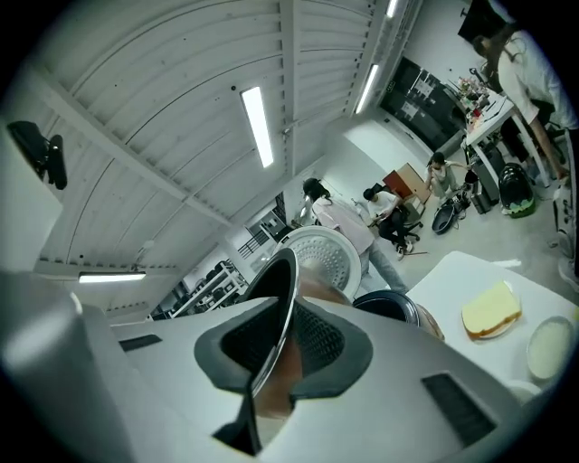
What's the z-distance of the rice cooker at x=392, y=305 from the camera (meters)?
0.23 meters
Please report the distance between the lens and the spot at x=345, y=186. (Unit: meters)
3.83 meters
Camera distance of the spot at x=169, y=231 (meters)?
2.03 meters
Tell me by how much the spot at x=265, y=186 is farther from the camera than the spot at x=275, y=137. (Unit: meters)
1.15 meters
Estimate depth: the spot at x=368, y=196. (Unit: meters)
2.03 meters
